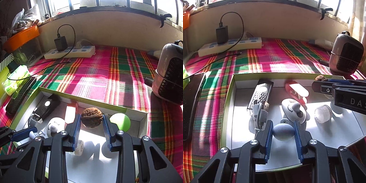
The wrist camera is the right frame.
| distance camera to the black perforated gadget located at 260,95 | 14.9 cm |
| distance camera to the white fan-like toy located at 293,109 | 13.5 cm |
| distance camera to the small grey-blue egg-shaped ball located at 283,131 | 10.2 cm |
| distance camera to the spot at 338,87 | 9.5 cm |
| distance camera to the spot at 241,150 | 6.5 cm |
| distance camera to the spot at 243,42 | 31.4 cm |
